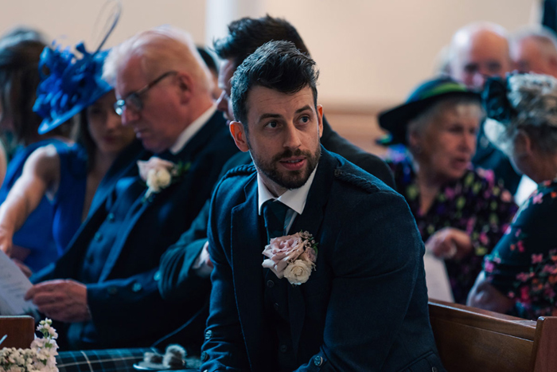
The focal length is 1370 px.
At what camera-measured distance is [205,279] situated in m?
4.77

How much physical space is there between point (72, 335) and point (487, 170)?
3.15 m

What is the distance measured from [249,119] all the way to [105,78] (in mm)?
2796

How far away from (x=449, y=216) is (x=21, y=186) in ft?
6.80

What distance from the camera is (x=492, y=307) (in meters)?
4.91

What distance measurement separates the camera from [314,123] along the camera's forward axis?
3.55 meters

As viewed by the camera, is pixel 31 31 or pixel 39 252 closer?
pixel 39 252

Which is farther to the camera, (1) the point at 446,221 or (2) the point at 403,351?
(1) the point at 446,221

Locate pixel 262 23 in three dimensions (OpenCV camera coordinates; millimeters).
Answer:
(-53, -529, 4473)

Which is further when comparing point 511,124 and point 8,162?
point 8,162

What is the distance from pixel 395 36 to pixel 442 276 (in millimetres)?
8224

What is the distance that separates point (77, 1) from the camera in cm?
1159

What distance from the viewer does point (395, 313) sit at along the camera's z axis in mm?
3357

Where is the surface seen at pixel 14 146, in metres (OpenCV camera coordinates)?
(-1.66, -0.25, 8.63)

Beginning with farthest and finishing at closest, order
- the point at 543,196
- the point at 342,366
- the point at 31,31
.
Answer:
the point at 31,31 > the point at 543,196 > the point at 342,366

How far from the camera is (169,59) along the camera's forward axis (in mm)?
5734

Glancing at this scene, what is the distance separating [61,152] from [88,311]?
173cm

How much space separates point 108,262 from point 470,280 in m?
1.82

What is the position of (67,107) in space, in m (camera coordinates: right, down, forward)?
(-0.99, -0.37, 6.44)

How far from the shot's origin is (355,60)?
44.9 feet

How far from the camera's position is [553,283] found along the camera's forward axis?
4.62 m

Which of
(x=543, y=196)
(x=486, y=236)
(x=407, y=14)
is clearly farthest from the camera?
(x=407, y=14)

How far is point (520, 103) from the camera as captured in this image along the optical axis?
5113 mm
